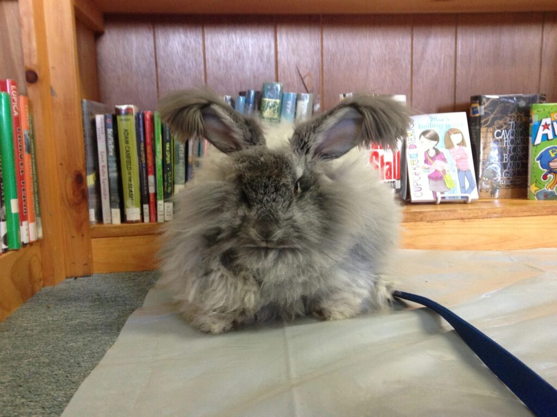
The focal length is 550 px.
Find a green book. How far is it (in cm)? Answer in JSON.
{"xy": [36, 179], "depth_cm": 89.6}
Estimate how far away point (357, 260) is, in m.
0.721
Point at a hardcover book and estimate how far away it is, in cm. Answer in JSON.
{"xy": [28, 167], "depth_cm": 86.4}
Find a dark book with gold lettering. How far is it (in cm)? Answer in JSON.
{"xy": [502, 143], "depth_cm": 114.5}
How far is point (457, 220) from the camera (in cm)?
104.8
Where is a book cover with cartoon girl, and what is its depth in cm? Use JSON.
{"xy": [439, 157], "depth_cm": 111.9}
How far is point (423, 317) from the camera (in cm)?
71.9
